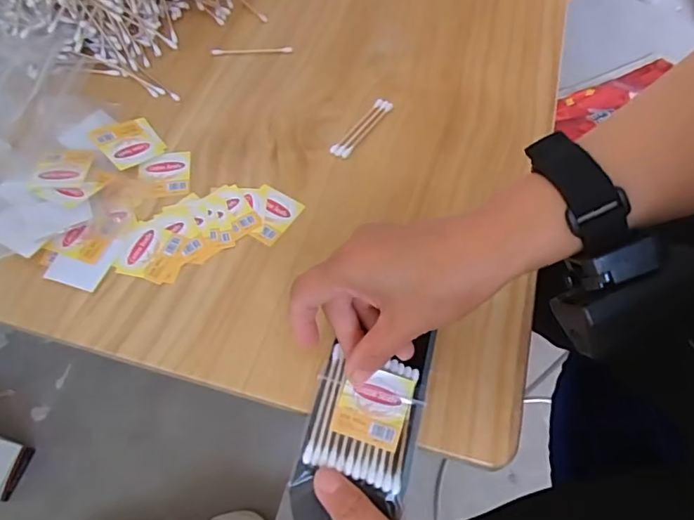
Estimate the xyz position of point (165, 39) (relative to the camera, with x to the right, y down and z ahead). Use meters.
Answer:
(-0.168, -0.204, 0.482)

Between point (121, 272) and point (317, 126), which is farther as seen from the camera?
point (317, 126)

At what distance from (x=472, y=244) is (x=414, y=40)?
311 millimetres

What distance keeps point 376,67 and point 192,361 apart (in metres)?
0.308

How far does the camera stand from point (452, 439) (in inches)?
11.75

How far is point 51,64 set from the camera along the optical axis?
1.525ft

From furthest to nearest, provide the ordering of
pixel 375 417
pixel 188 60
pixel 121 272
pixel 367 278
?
pixel 188 60 > pixel 121 272 > pixel 375 417 > pixel 367 278

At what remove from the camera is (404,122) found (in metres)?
0.434

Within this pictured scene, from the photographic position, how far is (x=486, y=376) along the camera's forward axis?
1.038ft

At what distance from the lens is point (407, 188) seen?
1.290ft

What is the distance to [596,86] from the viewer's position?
4.025 ft

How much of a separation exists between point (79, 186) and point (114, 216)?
34mm

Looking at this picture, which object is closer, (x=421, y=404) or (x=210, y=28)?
(x=421, y=404)

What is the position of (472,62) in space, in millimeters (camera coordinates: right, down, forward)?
(115, -180, 478)

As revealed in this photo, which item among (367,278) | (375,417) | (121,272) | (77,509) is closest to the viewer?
(367,278)

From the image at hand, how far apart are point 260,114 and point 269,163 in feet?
0.172

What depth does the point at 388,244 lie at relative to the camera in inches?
10.40

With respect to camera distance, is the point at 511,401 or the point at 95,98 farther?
the point at 95,98

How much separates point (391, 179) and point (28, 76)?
1.082ft

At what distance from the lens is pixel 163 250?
0.366 metres

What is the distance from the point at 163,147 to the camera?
41.8 centimetres

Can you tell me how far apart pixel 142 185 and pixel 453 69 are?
0.288 m

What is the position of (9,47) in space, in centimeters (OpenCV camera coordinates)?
(-28.7, -18.1, 44.4)
